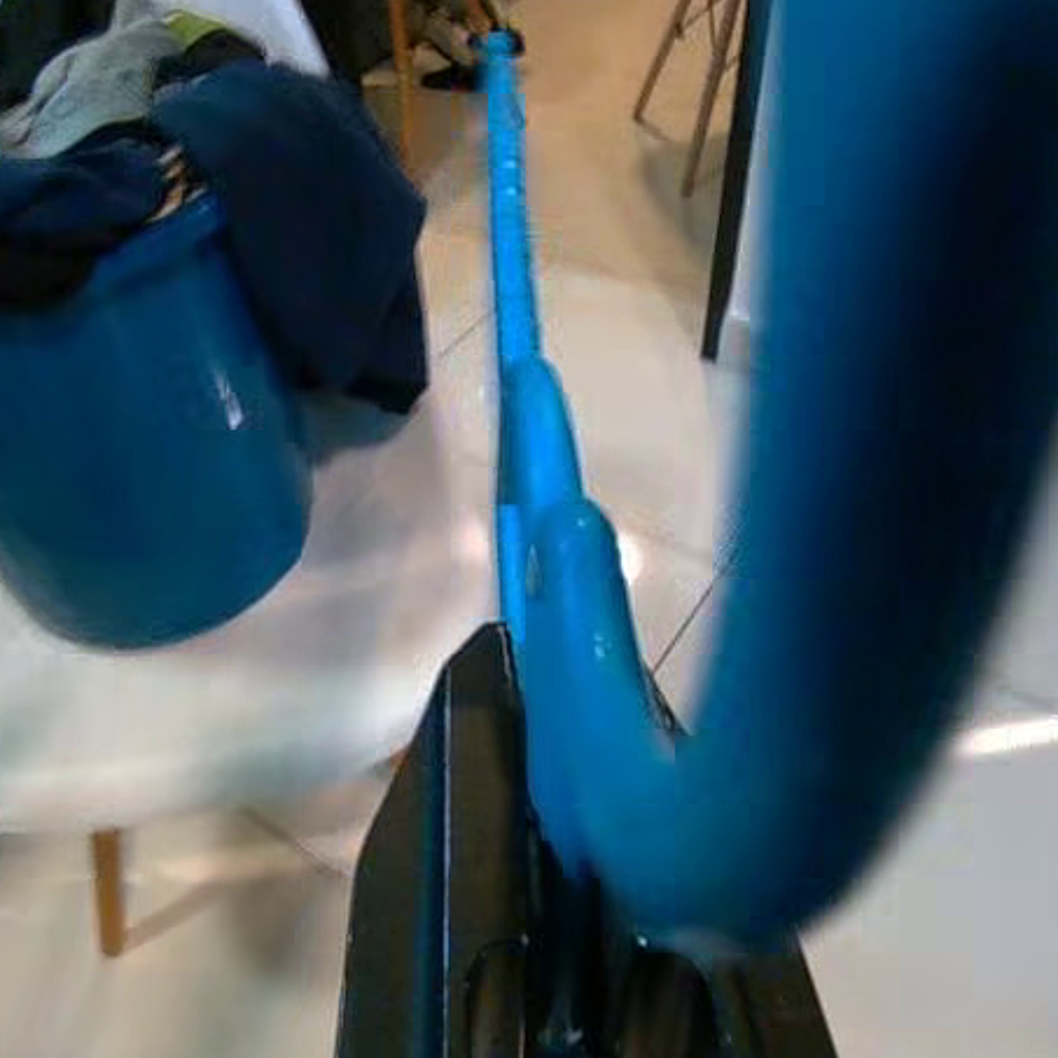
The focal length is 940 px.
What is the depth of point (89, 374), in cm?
42.6
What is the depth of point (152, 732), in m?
0.556
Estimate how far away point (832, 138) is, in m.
0.049
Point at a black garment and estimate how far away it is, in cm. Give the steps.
Position in the image: (323, 209)
Edge pixels: (241, 275), (410, 184)
Span in the image = √((410 − 241)² + (275 − 184)²) = 192 px
True span ≈ 9.6 cm
Distance = focal length × true span ÷ span in the image = 940 × 9.6 ÷ 192 = 47.0 cm
